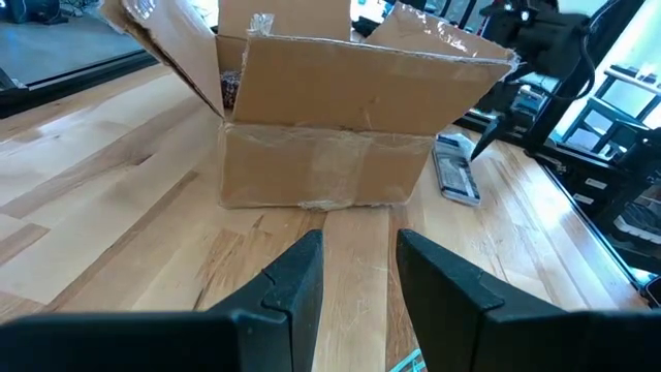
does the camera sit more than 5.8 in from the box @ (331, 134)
Yes.
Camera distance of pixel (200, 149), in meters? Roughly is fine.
0.39
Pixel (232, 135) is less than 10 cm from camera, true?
No.
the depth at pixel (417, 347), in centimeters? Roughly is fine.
26
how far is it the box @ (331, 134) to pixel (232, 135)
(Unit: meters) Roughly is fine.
0.08
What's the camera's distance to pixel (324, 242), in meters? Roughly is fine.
0.32
